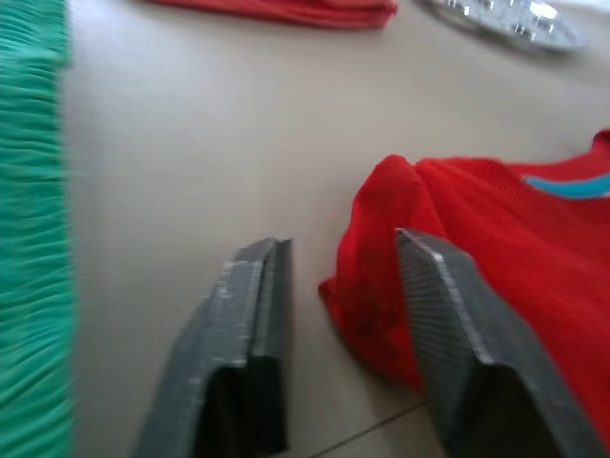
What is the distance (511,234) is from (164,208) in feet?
0.363

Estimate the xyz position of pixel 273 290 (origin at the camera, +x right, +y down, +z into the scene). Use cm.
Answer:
(-0.6, 1.2, 7.0)

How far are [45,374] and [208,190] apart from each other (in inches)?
2.74

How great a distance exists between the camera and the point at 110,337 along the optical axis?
81 millimetres

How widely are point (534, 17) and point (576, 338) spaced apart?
0.408 meters

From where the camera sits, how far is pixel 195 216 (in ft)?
0.374

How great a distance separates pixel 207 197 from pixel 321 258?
4.1cm

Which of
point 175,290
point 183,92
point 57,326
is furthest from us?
point 183,92

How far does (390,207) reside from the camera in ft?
0.365

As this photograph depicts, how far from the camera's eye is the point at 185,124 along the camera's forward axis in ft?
0.469

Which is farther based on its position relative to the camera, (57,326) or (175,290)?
(175,290)

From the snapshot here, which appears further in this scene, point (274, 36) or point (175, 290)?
point (274, 36)

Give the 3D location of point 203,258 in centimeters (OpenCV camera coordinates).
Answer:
(-2.8, 0.8, 10.5)

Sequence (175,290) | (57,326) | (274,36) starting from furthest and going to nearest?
(274,36)
(175,290)
(57,326)

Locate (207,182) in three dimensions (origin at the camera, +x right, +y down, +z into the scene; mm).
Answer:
(-33, -15, 125)

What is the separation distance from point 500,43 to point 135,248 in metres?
0.357

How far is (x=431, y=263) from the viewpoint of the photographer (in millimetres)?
76

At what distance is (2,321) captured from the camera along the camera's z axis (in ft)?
0.235

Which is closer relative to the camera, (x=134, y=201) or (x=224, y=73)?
(x=134, y=201)

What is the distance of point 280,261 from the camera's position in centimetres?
8.0

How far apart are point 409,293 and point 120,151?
0.330 ft

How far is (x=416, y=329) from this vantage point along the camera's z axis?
0.082 metres

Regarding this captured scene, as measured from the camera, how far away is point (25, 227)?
88 millimetres
